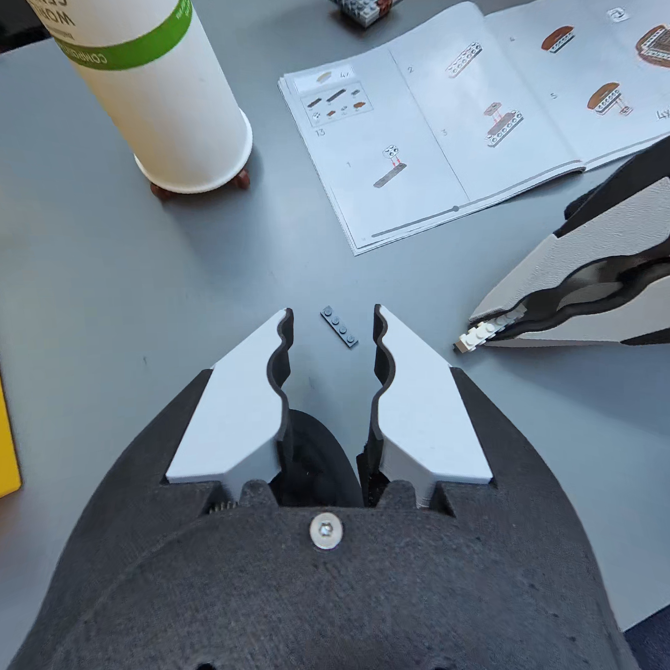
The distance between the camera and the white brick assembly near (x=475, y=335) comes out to 17.7 centimeters.
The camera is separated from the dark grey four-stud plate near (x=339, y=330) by 19.2 centimeters.
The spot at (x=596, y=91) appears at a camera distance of 23.6 centimeters.
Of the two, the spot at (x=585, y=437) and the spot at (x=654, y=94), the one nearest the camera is the spot at (x=585, y=437).
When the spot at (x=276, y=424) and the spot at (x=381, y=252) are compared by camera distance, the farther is the spot at (x=381, y=252).
